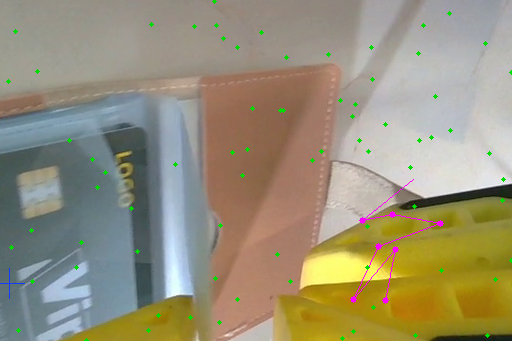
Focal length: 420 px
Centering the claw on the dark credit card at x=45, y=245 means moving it 1.7 inches left and 0.5 inches up.
